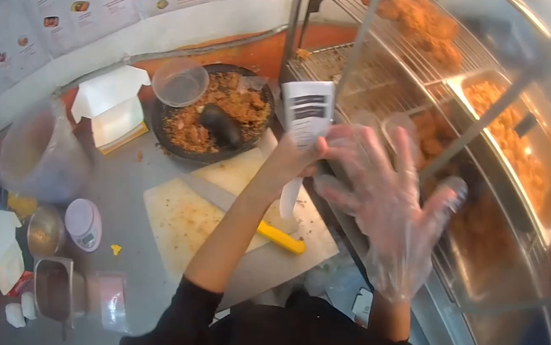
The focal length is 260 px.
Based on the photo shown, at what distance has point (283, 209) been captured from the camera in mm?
352

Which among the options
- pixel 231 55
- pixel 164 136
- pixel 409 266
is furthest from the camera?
pixel 231 55

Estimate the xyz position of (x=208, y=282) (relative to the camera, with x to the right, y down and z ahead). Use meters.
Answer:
(-0.106, 0.171, 0.364)

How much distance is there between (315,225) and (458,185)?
44.3 cm

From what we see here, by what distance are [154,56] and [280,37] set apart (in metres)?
0.431

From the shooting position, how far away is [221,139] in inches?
26.10

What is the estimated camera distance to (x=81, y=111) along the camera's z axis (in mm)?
636

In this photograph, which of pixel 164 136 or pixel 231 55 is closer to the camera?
pixel 164 136

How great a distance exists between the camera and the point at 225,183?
2.142 feet

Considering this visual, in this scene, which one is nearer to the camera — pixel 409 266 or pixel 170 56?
pixel 409 266

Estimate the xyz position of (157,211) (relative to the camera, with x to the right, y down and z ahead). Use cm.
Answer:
(-30.8, 10.1, 61.7)

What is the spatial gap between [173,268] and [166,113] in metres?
0.439

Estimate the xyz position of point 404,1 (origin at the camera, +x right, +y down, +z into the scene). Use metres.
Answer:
(0.292, -0.398, 0.442)

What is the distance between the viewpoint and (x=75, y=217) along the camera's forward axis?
55.9 centimetres

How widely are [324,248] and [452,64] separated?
1.746 feet

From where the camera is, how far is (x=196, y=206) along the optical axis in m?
0.631

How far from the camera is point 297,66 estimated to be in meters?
0.690

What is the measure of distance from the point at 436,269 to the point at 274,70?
2.759 feet

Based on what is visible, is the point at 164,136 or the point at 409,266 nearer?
the point at 409,266

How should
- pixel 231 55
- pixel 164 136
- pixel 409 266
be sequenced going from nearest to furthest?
pixel 409 266
pixel 164 136
pixel 231 55

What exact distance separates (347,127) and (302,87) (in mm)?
75

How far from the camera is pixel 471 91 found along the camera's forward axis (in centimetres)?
36.9

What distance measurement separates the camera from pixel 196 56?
751mm
